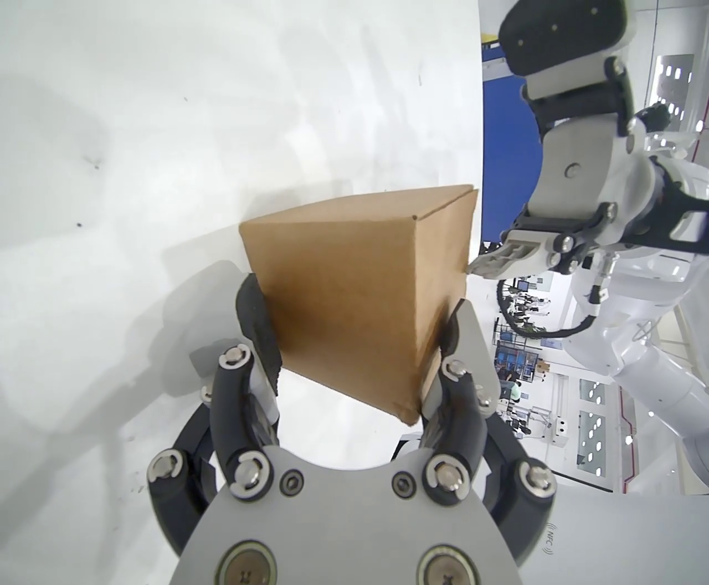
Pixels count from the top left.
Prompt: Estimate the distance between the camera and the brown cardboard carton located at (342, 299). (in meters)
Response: 0.096m, roughly.

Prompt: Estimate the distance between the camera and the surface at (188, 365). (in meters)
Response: 0.108m, roughly.

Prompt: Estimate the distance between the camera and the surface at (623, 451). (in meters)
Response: 4.590m, roughly.

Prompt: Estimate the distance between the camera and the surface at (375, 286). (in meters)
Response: 0.086m, roughly.

